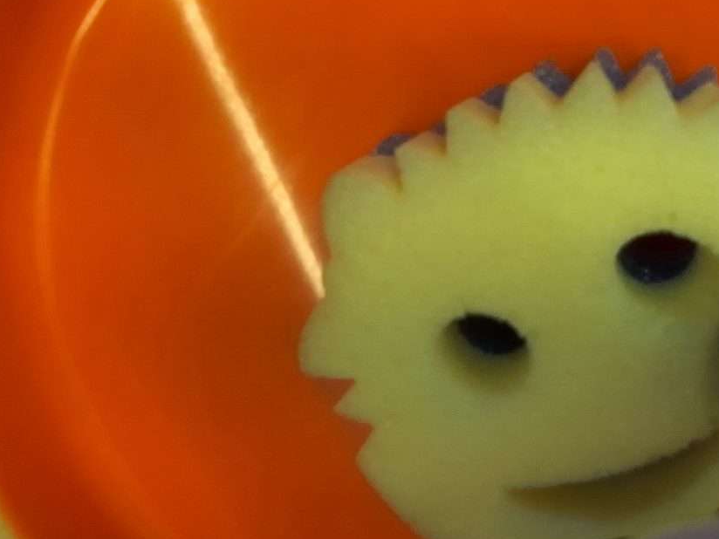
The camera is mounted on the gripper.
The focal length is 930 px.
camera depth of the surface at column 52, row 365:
23.2cm.
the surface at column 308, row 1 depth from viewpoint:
19.6cm.
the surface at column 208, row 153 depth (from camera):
21.1cm.
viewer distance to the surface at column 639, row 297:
15.5cm.
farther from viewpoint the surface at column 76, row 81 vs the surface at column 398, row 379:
The surface at column 76, row 81.
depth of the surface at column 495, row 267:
15.9cm.
